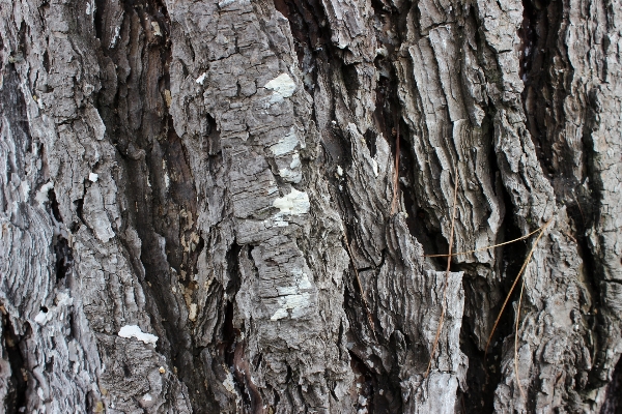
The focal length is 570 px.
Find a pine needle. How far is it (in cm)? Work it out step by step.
Location: (447, 272)
Opposite edges: (426, 376), (457, 169)
Size in pixels = √((457 - 426)² + (376 - 169)²) = 209 px
Physical size ≈ 14.5 cm
Depth = focal length · physical size / size in pixels = 570 · 14.5 / 209 = 39.5 cm
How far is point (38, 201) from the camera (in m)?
0.39
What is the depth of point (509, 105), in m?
0.39
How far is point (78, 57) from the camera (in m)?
0.37
